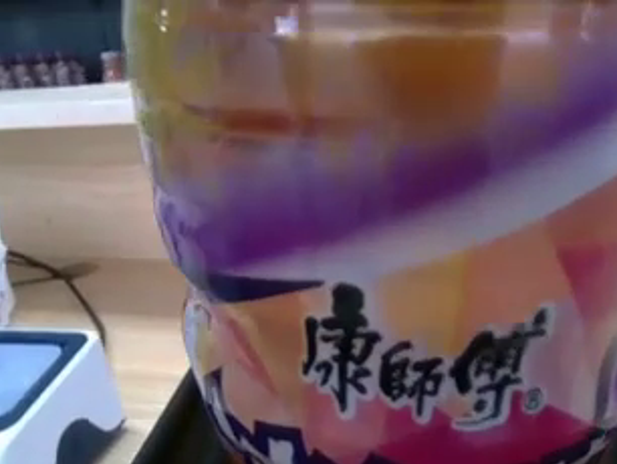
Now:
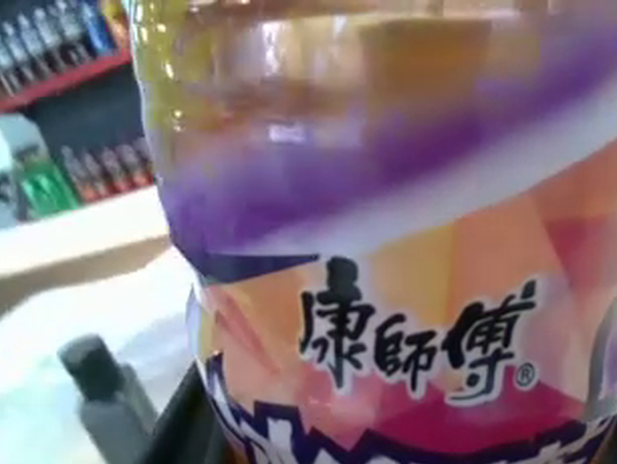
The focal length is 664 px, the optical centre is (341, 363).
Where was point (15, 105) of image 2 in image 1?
out of view
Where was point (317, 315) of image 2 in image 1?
moved
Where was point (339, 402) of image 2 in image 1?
moved
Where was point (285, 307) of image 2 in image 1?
moved
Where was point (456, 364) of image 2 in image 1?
moved
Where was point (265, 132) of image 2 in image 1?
moved
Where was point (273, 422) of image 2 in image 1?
on the gripper
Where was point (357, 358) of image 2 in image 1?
moved
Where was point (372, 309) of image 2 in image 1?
moved
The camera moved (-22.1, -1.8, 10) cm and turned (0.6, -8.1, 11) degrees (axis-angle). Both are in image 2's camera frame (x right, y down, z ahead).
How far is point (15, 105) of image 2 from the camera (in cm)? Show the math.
Same point in image 1: out of view, so can't triangulate
Depth by eye ≈ 200.8 cm
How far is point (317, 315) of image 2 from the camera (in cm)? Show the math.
Same point in image 1: it moved, so can't triangulate
Depth by eye ≈ 6.7 cm
